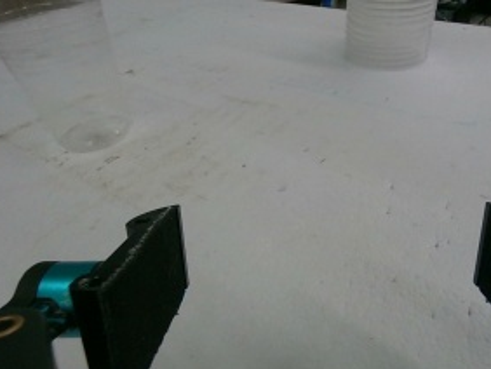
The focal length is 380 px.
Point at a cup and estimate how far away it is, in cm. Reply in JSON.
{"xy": [47, 33], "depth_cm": 19.5}
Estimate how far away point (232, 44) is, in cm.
37.5
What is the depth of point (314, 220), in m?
0.177
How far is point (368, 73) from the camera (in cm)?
29.9
